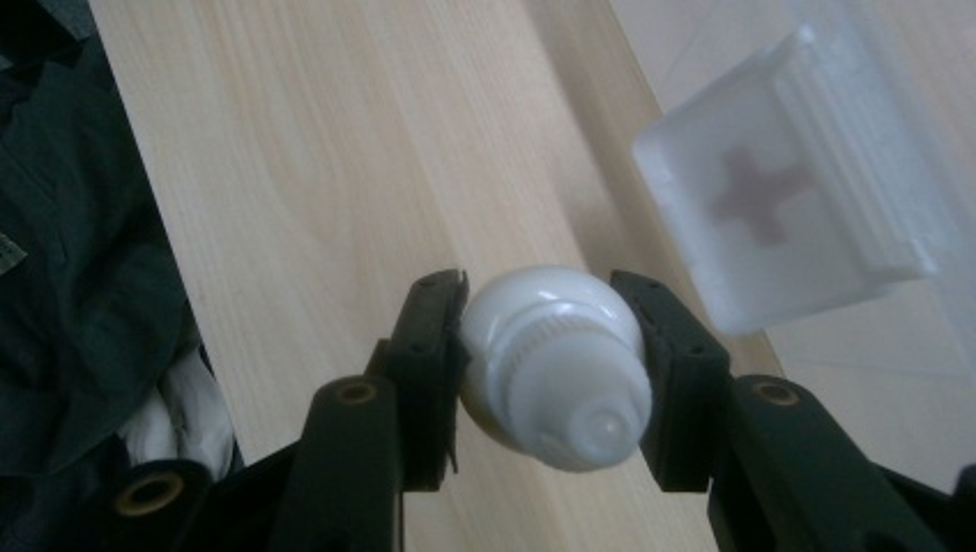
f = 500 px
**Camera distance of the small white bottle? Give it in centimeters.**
7.1 cm

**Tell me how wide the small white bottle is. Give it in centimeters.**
2.9 cm

